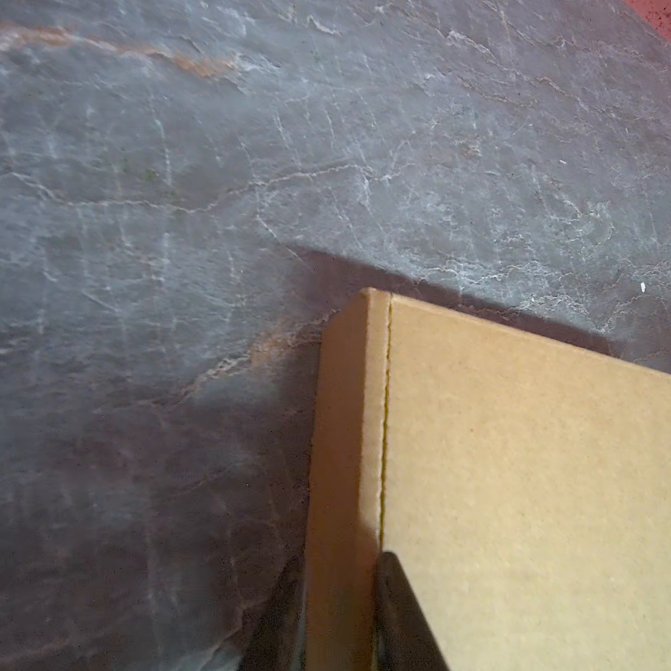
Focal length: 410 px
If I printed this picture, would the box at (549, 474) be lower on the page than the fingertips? No.
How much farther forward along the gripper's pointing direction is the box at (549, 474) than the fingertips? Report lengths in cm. 3.7 cm forward.
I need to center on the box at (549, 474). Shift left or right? Right!
